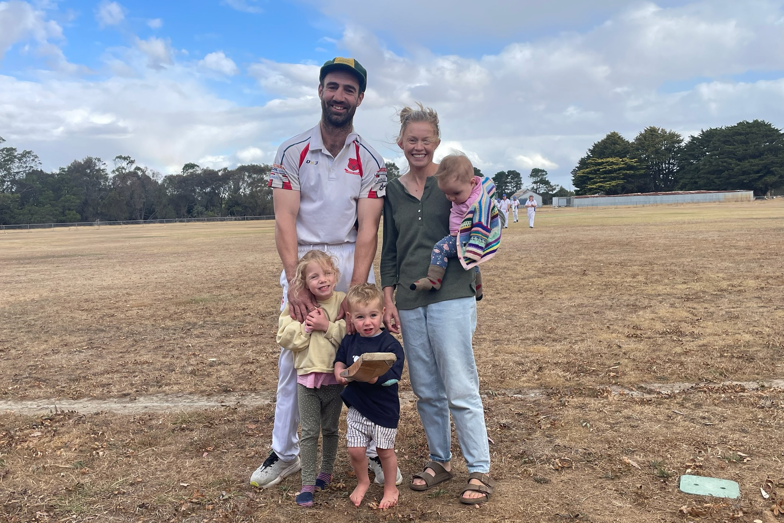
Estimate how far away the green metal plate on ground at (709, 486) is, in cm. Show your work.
Endpoints: (679, 483), (739, 490)
True size ≈ 35.7 cm
Size in pixels = √((739 − 679)² + (490 − 483)²) = 60 px
Focal length ≈ 550 px
Depth = focal length × true size ÷ size in pixels = 550 × 35.7 ÷ 60 = 327.2 cm
